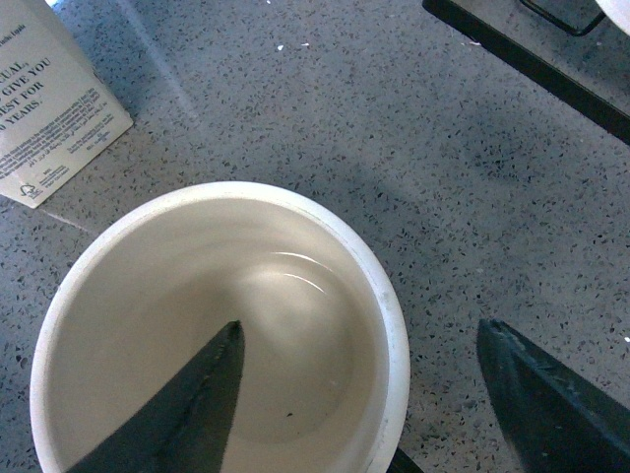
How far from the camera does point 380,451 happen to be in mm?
91

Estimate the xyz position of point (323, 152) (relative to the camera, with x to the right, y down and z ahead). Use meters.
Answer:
(0.004, -0.049, 0.215)

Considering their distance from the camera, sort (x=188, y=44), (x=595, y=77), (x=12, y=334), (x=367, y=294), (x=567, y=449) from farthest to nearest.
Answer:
(x=188, y=44) → (x=595, y=77) → (x=12, y=334) → (x=367, y=294) → (x=567, y=449)

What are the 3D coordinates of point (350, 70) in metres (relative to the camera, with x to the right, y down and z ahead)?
(0.021, -0.101, 0.231)

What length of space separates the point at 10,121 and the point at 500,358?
21.0 cm

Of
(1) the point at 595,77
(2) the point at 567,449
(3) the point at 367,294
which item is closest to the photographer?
(2) the point at 567,449

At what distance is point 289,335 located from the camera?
7.26 inches

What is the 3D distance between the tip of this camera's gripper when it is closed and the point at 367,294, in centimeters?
1.2

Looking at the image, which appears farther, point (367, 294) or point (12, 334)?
point (12, 334)

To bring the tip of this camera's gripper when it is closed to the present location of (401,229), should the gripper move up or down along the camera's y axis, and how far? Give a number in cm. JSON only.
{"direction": "up", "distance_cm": 2.9}

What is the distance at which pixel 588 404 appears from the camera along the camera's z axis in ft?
0.225

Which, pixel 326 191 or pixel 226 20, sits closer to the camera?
pixel 326 191

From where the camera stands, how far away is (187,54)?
242mm

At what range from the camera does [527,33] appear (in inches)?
9.01

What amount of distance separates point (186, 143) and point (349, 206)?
100mm

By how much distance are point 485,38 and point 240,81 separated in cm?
14.6

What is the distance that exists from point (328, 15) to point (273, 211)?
187mm

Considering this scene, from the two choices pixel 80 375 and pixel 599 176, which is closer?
pixel 80 375

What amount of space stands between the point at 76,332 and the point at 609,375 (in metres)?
0.214

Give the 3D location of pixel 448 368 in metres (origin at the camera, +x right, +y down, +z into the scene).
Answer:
(0.061, 0.058, 0.179)

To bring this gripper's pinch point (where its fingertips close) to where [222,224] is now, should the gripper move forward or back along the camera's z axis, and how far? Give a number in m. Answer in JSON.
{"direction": "forward", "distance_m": 0.024}

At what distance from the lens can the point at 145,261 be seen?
4.94 inches

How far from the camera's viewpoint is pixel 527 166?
0.207 metres

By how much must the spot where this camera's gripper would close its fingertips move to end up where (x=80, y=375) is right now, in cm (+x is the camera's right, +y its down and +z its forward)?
(-7.6, 1.7, 1.3)

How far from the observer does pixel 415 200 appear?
20.4cm

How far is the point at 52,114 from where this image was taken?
183mm
